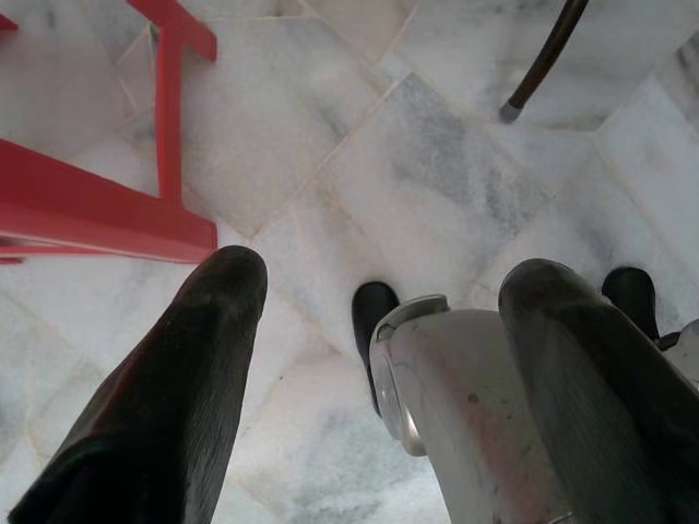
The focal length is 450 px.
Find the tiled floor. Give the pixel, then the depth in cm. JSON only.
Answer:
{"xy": [437, 163], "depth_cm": 62.8}

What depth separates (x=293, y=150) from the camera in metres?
0.633

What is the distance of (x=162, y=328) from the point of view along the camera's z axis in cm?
6.8

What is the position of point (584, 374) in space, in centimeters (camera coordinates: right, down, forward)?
(3.6, 1.7, 6.8)

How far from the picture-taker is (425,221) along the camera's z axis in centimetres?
63.1

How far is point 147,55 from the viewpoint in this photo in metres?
0.627

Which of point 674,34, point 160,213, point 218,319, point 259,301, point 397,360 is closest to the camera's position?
point 218,319

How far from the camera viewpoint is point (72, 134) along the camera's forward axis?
63.2 centimetres

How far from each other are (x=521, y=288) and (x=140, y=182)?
25.11 inches

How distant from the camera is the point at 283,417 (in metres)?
0.643

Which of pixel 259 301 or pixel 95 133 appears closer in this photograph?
pixel 259 301

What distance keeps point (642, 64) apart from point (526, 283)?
2.318ft

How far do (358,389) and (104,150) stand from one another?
495 millimetres

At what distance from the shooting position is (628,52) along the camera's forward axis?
0.617m

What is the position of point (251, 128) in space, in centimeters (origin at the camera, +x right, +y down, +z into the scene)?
(-13.7, -19.4, 63.3)

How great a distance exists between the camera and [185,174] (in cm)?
63.9

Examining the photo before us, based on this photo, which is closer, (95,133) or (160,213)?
(160,213)

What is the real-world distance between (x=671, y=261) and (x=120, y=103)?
80.9 cm
